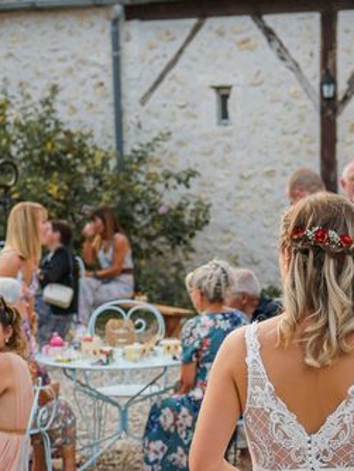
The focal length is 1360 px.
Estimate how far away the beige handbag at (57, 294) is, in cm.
995.3
